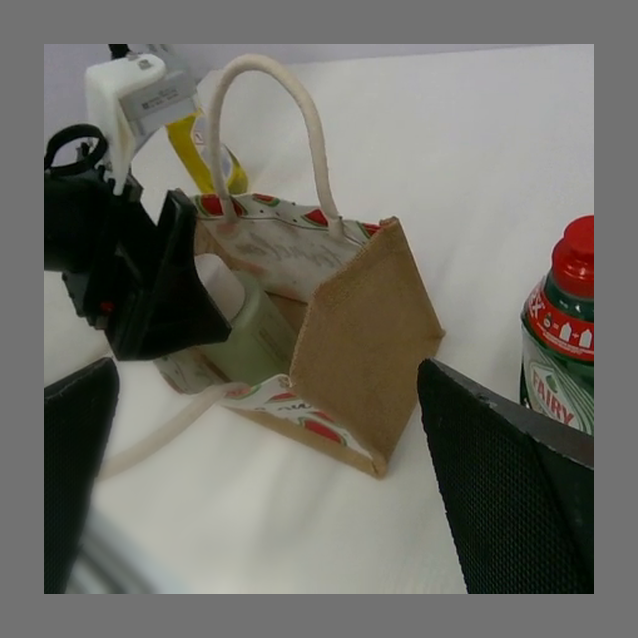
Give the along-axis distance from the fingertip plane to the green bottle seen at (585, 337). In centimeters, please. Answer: 4.3cm
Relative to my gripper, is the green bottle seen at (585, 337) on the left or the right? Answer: Right
